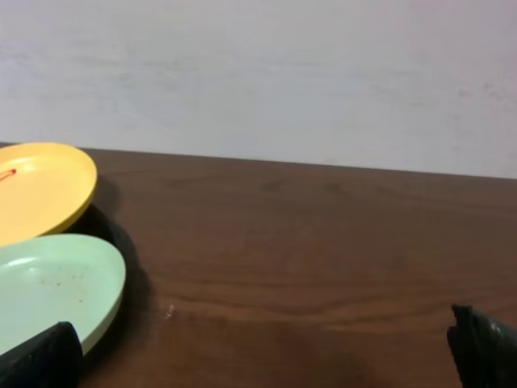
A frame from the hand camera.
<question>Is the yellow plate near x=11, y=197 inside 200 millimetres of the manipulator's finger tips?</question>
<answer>no</answer>
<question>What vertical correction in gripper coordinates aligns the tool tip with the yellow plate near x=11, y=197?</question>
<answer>down 94 millimetres</answer>
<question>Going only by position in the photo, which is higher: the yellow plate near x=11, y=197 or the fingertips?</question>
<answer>the yellow plate near x=11, y=197</answer>
